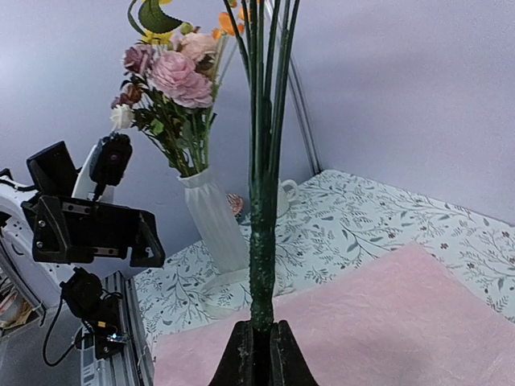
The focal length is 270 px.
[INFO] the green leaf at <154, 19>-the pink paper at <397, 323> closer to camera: green leaf
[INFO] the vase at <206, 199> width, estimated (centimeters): 7.3
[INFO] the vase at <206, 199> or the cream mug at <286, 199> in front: vase
